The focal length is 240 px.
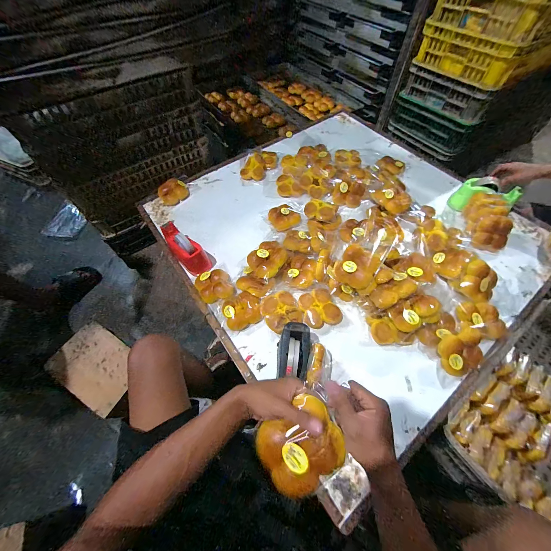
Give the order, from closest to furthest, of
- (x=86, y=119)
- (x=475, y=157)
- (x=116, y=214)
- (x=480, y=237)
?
1. (x=86, y=119)
2. (x=480, y=237)
3. (x=116, y=214)
4. (x=475, y=157)

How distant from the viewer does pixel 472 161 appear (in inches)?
44.00

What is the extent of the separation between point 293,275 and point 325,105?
1.19m

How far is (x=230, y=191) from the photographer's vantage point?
100.6cm

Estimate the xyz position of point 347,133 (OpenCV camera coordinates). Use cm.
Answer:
(35.7, -70.2, 118.4)

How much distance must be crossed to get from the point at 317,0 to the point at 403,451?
1895 mm

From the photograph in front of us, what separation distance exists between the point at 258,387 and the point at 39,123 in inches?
35.20

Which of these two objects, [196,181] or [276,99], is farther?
[276,99]

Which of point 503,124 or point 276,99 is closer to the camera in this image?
point 503,124

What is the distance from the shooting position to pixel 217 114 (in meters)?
1.34

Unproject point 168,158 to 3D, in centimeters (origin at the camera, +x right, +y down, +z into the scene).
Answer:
(-41.2, -45.0, 91.8)

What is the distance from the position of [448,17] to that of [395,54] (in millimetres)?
247

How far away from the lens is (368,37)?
46.30 inches

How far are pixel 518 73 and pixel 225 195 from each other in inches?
46.04

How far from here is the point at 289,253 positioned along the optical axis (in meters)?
0.78

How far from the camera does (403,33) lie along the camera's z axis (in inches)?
42.23

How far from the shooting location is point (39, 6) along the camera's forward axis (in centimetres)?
52.6

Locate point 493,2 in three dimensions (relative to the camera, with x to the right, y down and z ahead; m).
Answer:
(0.730, -0.917, 0.801)

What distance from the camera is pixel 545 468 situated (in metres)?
0.61

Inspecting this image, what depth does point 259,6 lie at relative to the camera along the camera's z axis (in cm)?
125.7

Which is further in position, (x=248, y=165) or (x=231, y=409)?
(x=248, y=165)

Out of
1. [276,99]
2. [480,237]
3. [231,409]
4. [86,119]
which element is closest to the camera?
[231,409]

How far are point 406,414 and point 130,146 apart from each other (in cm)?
116.3
